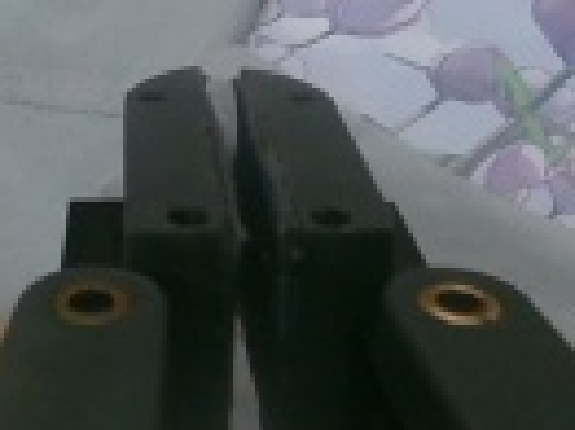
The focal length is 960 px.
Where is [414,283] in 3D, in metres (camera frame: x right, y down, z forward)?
(0.009, 0.005, 0.077)

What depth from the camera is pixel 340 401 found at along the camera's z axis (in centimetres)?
8.3

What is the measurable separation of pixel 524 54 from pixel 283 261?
0.15 m

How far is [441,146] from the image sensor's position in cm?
20.1

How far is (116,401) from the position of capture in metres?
0.06

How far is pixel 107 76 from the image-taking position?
0.21 m

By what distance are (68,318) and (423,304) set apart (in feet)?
0.09

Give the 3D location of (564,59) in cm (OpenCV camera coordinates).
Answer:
(5.8, -3.4, 21.2)

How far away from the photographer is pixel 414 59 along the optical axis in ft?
0.71

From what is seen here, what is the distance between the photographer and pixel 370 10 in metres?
0.23

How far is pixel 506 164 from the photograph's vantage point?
0.646ft

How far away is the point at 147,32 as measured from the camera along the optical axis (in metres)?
0.22

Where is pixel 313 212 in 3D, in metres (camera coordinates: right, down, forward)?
(0.002, 0.000, 0.082)

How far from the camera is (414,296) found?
0.08m
